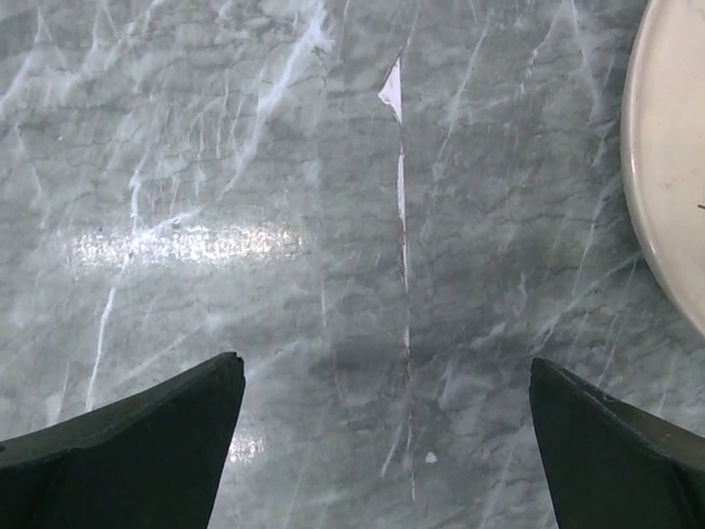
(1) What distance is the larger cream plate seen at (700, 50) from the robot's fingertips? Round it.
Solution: 16 cm
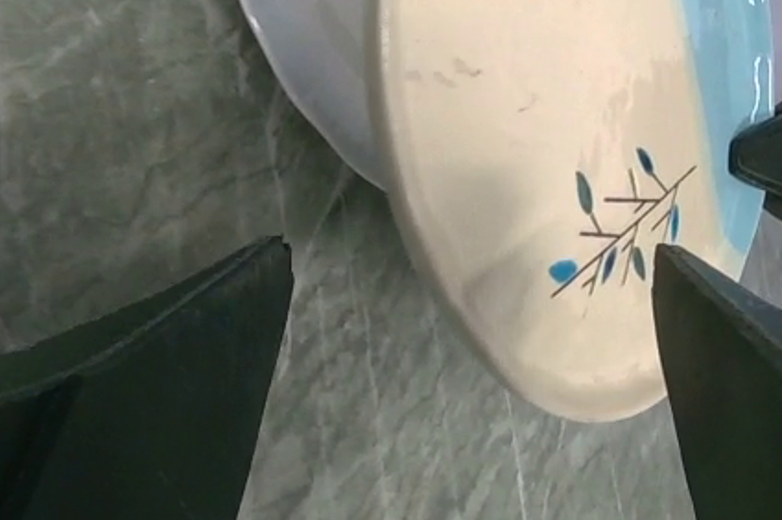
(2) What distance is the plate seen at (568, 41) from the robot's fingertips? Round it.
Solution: 7 cm
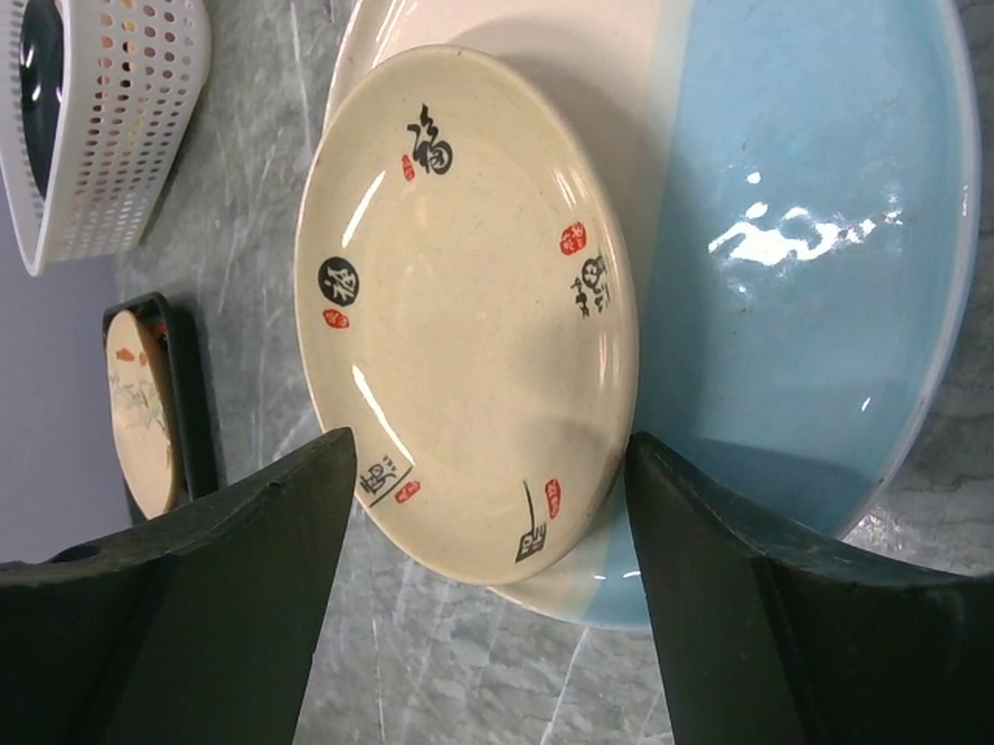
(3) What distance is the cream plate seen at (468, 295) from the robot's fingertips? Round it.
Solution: 5 cm
